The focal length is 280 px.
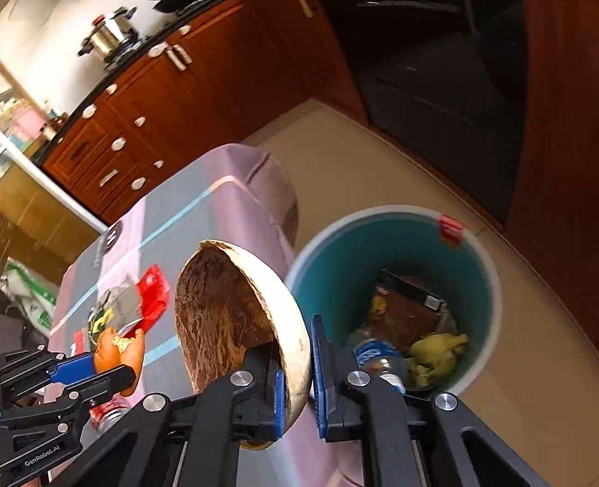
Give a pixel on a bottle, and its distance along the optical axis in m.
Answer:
(378,355), 0.287 m

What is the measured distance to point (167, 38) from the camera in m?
0.837

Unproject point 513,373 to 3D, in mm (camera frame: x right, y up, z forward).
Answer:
(495, -294, 457)

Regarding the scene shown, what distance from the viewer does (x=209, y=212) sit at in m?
0.377

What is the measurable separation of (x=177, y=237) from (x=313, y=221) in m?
0.625

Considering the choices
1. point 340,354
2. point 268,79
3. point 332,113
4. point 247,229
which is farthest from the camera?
point 332,113

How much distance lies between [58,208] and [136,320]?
3.951 feet

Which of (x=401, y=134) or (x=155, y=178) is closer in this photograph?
(x=401, y=134)

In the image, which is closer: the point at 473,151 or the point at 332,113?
the point at 473,151

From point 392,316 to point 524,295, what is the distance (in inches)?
18.33

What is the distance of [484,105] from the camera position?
381 mm

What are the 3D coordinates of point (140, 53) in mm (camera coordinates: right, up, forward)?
(-653, 795, 827)

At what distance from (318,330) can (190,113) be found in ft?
4.253

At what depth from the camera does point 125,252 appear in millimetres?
437

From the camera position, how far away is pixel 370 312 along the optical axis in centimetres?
39.7

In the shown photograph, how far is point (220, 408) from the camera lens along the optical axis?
0.062 metres

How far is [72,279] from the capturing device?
51.9 centimetres

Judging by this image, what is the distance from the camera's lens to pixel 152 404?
0.203 ft
